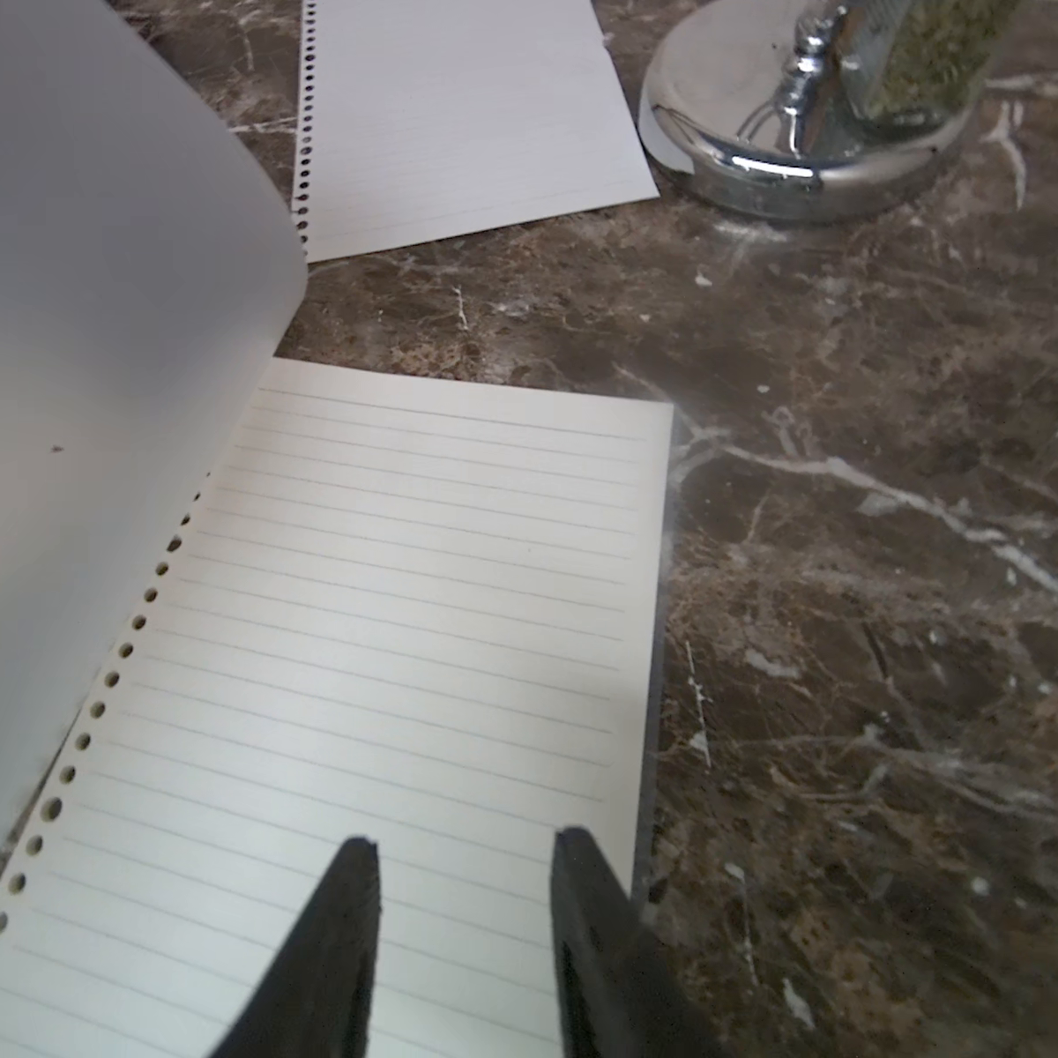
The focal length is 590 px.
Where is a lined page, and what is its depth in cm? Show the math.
Position in the image: (465, 126)
Opposite edges: (298, 133), (615, 74)
Size in the image = sqrt((615 - 298)^2 + (133 - 74)^2) = 322 px
Real size: about 17.5 cm
Depth = focal length * real size / size in the image = 590 * 17.5 / 322 = 32.1 cm
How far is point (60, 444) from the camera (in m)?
0.14
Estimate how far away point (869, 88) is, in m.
0.24
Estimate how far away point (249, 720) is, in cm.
18.9
